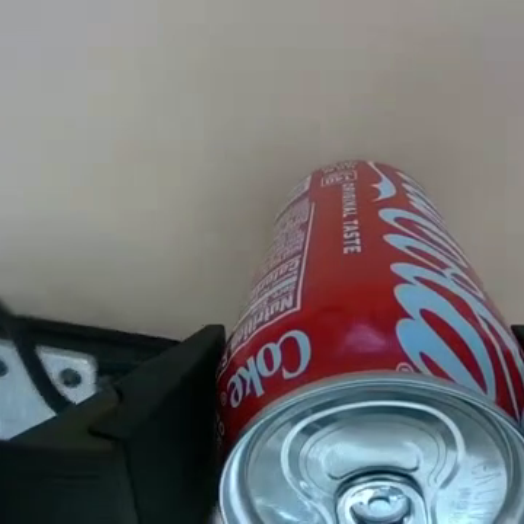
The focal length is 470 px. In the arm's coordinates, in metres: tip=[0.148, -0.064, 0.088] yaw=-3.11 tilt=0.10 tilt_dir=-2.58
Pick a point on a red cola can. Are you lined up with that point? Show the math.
Red cola can: at (373, 363)
Going straight down, the gripper lands at: (368, 348)
Offset right in the image ≈ -0.005 m
Offset up in the image ≈ 0.014 m (measured parallel to the ground, though from here the point appears below the landing spot)
Image right, in the arm's axes = (cos(yaw), sin(yaw)) = (cos(-3.11), sin(-3.11)) = (-1.000, -0.032)
Image up, in the arm's axes = (-sin(yaw), cos(yaw)) = (0.032, -1.000)
Move = offset right · image right + offset up · image up = -0.005 · (-1.000, -0.032) + 0.014 · (0.032, -1.000) = (0.005, -0.014) m
Goal = tip + move = (0.148, -0.064) + (0.005, -0.014) = (0.153, -0.078) m
Length of the move = √(0.005² + (-0.014)²) = 0.015 m
Lined up (within 0.02 m)? 0.015 < 0.02, so yes
